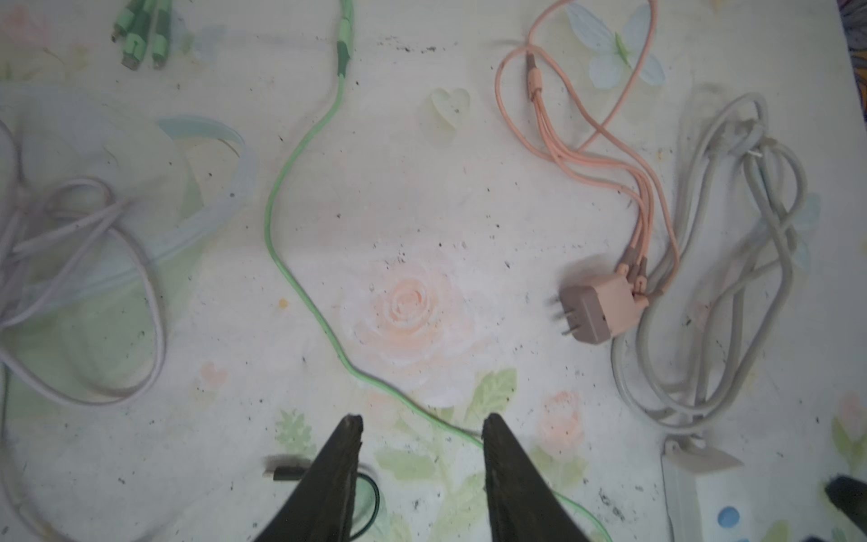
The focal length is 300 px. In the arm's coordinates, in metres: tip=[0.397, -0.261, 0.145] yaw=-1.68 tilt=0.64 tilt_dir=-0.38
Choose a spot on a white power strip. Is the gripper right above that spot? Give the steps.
White power strip: pixel (702, 475)
Where the gripper would land: (384, 364)
Offset right in the picture ≈ 0.244 m
Offset up in the picture ≈ -0.082 m
Picture right, in the arm's axes = (cos(yaw), sin(yaw)) = (cos(-1.68), sin(-1.68)) = (-0.109, -0.994)
Picture up, in the arm's axes = (-sin(yaw), cos(yaw)) = (0.994, -0.109)
Move = offset right × picture right + offset up × picture up = 0.244 × (-0.109, -0.994) + (-0.082) × (0.994, -0.109) = (-0.108, -0.234) m
Target = tip + move = (0.397, -0.261) + (-0.108, -0.234) = (0.289, -0.495) m
Length of the move = √((-0.108)² + (-0.234)²) = 0.258 m
Lined up (within 0.02 m)? 0.258 ≥ 0.02, so no
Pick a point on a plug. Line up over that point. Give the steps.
Plug: pixel (603, 309)
Where the gripper would land: (384, 364)
Offset right in the picture ≈ 0.164 m
Offset up in the picture ≈ 0.036 m
Picture right, in the arm's axes = (cos(yaw), sin(yaw)) = (cos(-1.68), sin(-1.68)) = (-0.109, -0.994)
Picture up, in the arm's axes = (-sin(yaw), cos(yaw)) = (0.994, -0.109)
Move = offset right × picture right + offset up × picture up = 0.164 × (-0.109, -0.994) + 0.036 × (0.994, -0.109) = (0.018, -0.167) m
Target = tip + move = (0.397, -0.261) + (0.018, -0.167) = (0.415, -0.428) m
Length of the move = √(0.018² + (-0.167)²) = 0.168 m
Lined up before the move (within 0.02 m)? 0.168 ≥ 0.02, so no
